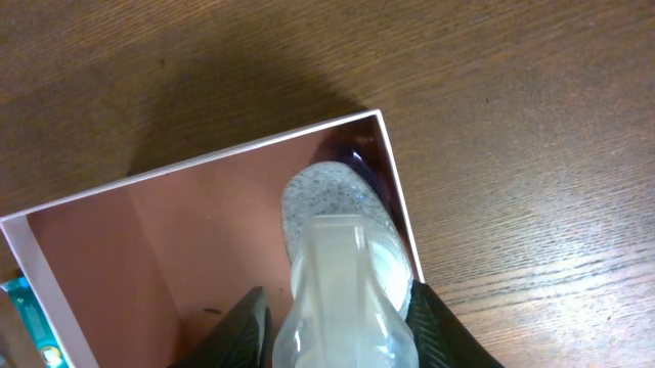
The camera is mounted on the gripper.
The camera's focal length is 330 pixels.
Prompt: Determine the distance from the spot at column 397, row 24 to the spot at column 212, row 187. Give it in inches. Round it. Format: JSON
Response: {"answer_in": 7}

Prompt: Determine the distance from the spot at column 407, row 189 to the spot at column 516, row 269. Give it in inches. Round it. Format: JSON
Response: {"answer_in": 4}

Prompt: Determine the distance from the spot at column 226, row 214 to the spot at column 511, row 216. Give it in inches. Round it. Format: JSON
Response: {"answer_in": 8}

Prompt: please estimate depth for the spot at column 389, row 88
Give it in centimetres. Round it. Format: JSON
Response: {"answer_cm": 22}

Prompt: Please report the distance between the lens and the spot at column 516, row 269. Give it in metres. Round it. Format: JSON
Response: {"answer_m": 0.24}

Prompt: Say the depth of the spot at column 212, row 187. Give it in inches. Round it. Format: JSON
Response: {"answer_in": 10}

